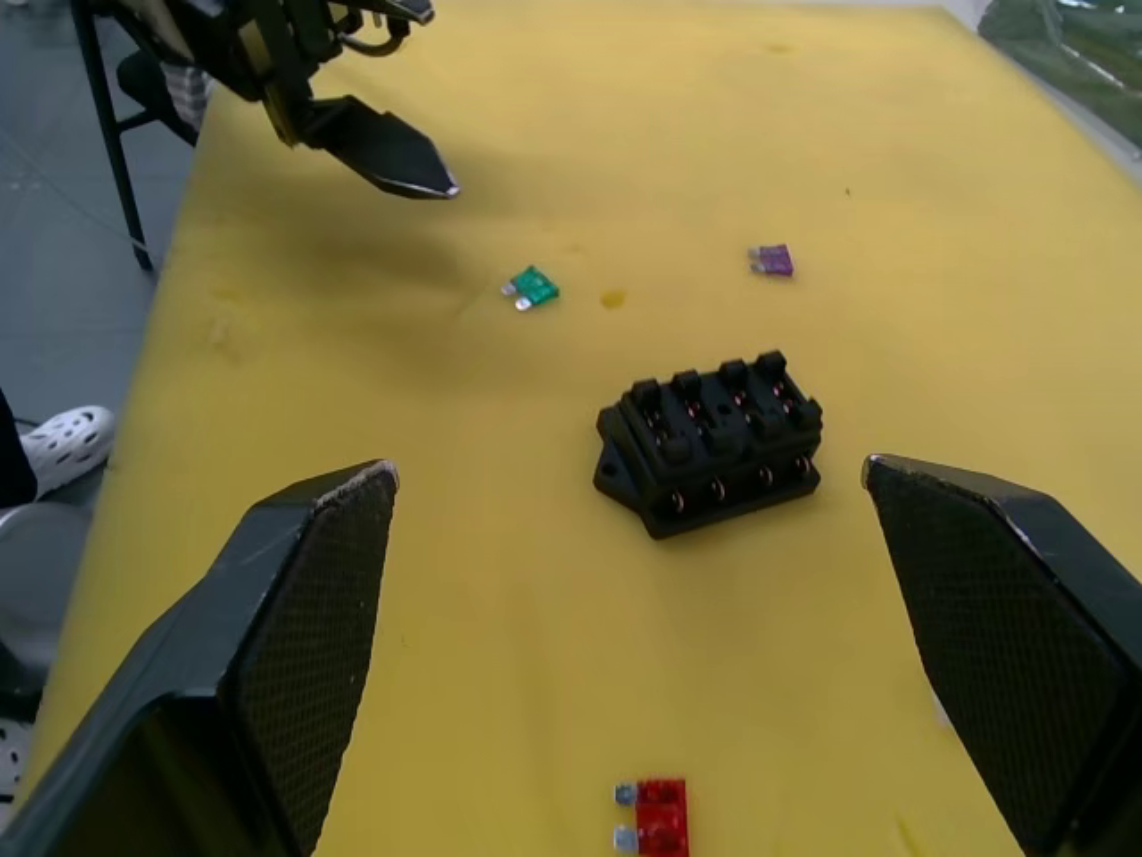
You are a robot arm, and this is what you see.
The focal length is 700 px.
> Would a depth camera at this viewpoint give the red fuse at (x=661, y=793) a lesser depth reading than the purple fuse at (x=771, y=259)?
Yes
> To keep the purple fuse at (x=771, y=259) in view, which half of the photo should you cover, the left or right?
Left
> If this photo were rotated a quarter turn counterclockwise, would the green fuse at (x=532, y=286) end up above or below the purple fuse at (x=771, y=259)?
Below
